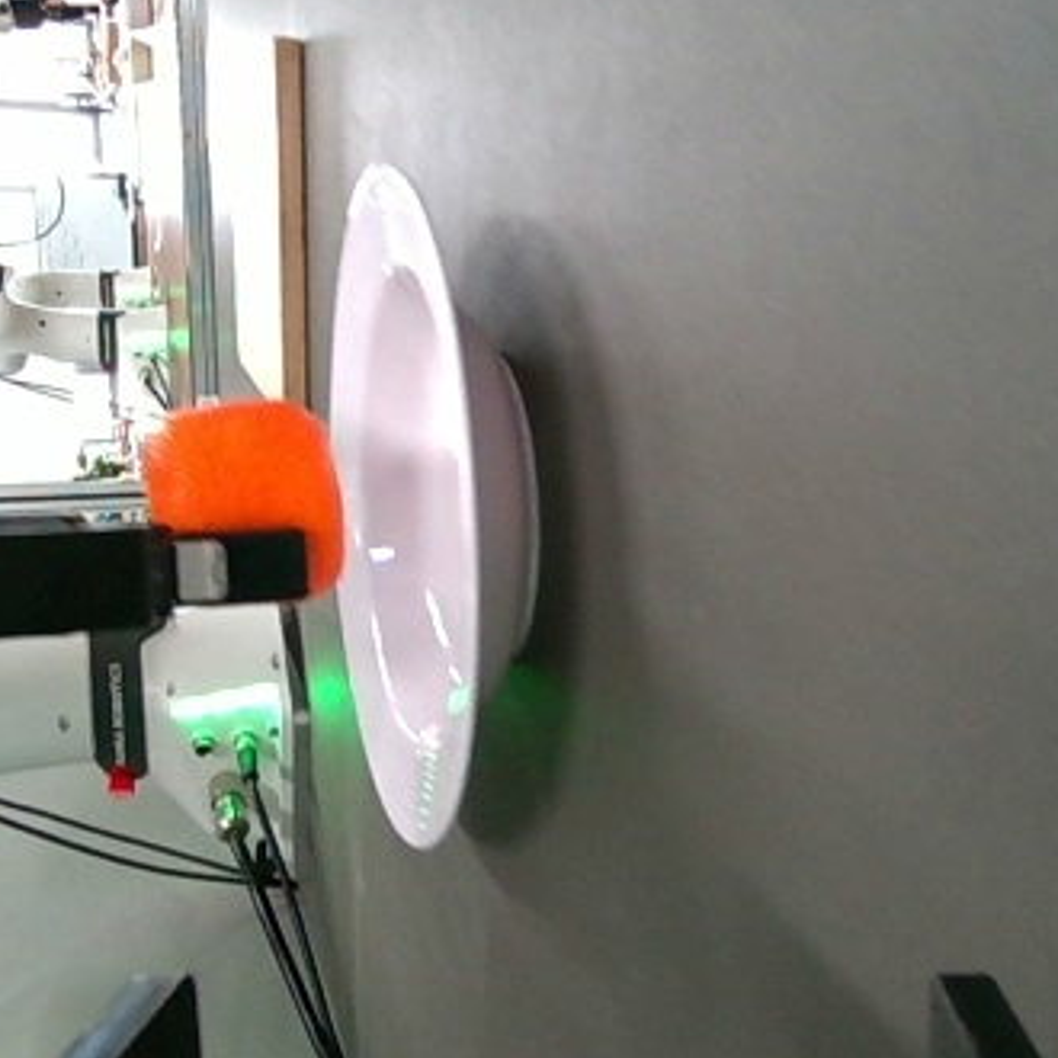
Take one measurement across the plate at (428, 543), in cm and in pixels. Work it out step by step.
Physical size ≈ 16.9 cm
Opposite edges: (420, 207), (452, 822)
Apparent size = √((452 - 420)² + (822 - 207)²) = 616 px
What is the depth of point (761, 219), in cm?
23.4
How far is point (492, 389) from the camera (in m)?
0.340
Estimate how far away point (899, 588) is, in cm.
20.0
